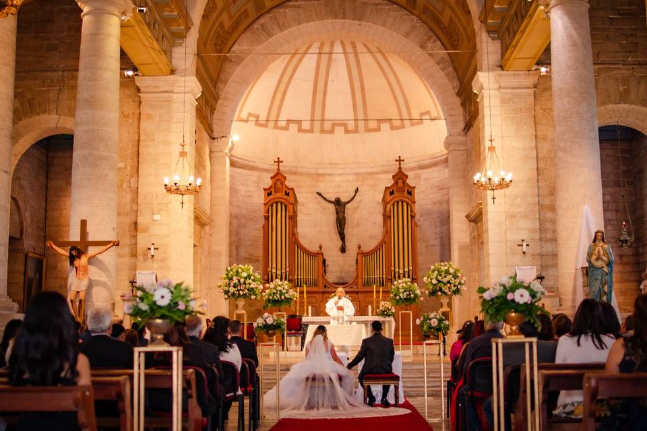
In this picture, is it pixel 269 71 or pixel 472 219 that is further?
pixel 269 71

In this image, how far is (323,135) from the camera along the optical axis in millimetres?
25203

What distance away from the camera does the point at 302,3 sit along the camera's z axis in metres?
20.7

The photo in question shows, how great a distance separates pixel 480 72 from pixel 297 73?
31.4ft

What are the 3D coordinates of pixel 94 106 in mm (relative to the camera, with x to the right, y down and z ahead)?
(-3328, -1593, 11219)

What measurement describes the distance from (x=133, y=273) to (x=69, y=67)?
15.1ft

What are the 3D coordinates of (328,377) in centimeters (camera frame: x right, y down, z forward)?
(6, 207, 983)

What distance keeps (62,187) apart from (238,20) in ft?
20.7

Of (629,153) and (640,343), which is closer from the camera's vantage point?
(640,343)

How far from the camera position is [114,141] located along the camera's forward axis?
11.4 m

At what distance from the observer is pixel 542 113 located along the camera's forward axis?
51.6ft

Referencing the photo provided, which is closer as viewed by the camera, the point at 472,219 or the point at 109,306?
the point at 109,306

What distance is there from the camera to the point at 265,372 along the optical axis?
1380cm

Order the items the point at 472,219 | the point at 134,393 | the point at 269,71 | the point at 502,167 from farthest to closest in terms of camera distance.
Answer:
the point at 269,71 → the point at 472,219 → the point at 502,167 → the point at 134,393

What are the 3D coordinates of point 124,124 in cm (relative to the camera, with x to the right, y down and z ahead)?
(-418, -192, 1620)

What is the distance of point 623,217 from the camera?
61.5 feet

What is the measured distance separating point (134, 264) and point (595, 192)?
30.4ft

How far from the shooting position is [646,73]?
51.9ft

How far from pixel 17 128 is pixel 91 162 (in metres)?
6.24

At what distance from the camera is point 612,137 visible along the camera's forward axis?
1917cm

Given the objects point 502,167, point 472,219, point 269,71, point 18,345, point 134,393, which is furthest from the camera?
point 269,71

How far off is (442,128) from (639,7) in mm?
8500

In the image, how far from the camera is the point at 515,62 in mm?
15344
